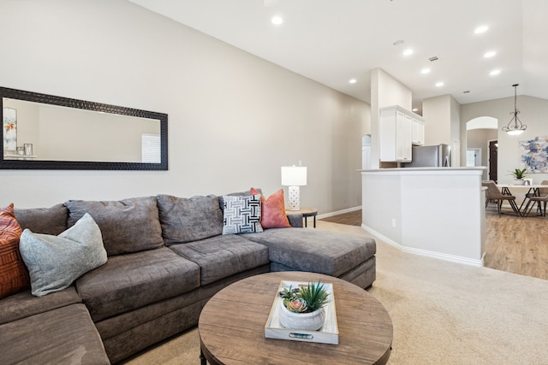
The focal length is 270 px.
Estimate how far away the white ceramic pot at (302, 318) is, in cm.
108.1
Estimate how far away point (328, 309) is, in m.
1.067
